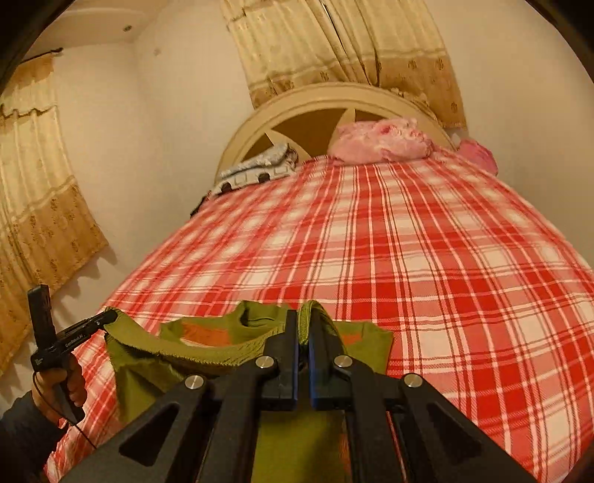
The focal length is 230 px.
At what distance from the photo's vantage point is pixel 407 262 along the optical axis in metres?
0.399

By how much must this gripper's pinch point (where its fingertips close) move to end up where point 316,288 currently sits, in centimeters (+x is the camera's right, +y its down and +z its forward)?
(3.2, 2.3, 29.0)

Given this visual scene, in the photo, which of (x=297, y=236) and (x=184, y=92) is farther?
(x=184, y=92)

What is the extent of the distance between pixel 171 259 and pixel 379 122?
49.85 inches

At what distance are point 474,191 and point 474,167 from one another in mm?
316

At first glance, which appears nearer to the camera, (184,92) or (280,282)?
(280,282)

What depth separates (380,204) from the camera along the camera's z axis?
2.069 feet

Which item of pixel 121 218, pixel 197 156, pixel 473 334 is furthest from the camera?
pixel 197 156

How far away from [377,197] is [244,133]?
1.336 meters

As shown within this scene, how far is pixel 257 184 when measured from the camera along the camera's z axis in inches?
51.69

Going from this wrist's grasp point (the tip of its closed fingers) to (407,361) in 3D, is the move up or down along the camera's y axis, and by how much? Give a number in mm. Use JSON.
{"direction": "down", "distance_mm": 99}

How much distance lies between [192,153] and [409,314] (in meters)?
2.129

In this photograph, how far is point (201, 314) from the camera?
0.449 metres

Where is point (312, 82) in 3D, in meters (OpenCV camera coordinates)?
(0.089, -1.184, 1.226)

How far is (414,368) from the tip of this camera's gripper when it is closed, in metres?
0.209

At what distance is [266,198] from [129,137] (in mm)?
1552

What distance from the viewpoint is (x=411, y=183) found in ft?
2.308

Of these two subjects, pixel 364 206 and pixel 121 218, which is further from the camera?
pixel 121 218

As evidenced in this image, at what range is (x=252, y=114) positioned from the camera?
4.747ft

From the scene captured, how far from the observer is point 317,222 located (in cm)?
64.0

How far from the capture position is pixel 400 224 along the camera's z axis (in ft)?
1.688

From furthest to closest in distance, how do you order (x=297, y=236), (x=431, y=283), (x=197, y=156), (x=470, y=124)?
1. (x=197, y=156)
2. (x=470, y=124)
3. (x=297, y=236)
4. (x=431, y=283)

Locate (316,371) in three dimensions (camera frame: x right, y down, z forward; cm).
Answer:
(0.7, 4.3, 7.8)

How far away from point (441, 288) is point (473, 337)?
108 millimetres

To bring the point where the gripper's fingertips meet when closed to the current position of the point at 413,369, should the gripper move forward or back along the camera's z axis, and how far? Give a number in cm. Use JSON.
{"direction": "forward", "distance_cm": 10.7}

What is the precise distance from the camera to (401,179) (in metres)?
0.762

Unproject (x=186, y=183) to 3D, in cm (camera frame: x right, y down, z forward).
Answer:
(-110.3, -71.6, 197.1)
